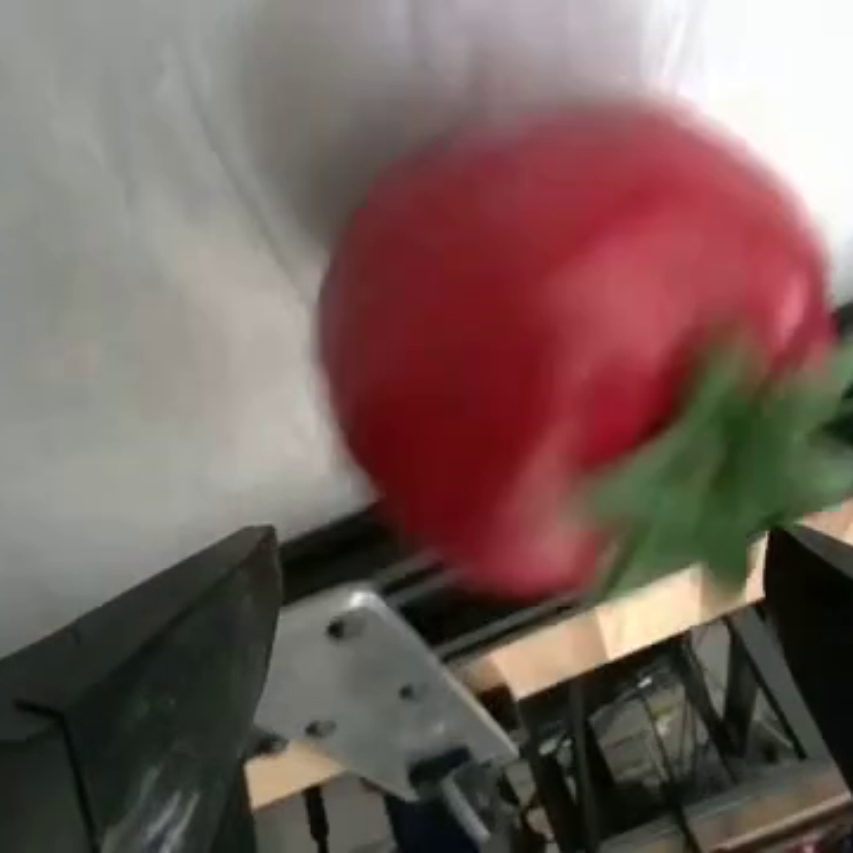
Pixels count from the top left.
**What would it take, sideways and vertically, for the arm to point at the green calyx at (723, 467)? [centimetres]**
2.6cm right / 1.5cm up

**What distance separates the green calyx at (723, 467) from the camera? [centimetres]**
roughly 10.3cm

